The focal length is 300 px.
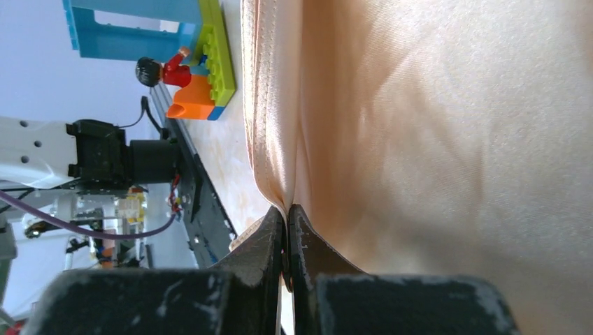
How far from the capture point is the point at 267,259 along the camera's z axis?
0.270 feet

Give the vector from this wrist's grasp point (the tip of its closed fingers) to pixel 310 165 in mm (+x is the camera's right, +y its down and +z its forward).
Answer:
(12, -23, 32)

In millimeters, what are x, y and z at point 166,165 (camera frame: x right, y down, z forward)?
(-179, -6, 415)

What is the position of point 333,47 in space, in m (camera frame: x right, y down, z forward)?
(0.019, -0.064, 0.158)

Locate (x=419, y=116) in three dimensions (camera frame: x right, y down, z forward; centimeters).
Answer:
(4.8, -2.1, 11.8)

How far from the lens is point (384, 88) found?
0.13 m

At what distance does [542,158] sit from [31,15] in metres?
0.71

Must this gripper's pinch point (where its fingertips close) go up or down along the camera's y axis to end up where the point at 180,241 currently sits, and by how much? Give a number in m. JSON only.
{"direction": "down", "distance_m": 0.093}

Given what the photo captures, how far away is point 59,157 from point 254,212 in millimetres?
234

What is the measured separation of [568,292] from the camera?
8.3 cm

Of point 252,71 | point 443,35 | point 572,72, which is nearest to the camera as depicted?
point 572,72

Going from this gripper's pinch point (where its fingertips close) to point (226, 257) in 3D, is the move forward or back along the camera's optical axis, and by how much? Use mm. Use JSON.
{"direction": "back", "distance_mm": 64}

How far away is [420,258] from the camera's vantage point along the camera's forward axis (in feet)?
0.40

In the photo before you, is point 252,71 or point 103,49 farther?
point 103,49

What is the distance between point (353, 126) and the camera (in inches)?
5.88

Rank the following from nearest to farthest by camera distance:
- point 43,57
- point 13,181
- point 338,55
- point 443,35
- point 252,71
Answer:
point 443,35, point 252,71, point 338,55, point 13,181, point 43,57

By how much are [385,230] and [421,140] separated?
1.71 inches

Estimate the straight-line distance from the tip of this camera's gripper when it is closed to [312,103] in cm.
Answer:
6.6

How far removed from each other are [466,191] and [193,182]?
326 mm

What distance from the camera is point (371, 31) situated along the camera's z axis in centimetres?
13.6

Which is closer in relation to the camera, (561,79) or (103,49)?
(561,79)

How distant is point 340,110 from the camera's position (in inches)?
6.17

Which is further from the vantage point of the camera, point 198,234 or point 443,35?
point 198,234

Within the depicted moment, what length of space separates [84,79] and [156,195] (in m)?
0.27

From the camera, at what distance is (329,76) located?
0.533 feet

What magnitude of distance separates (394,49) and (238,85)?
167mm

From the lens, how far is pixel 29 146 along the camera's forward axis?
296 mm
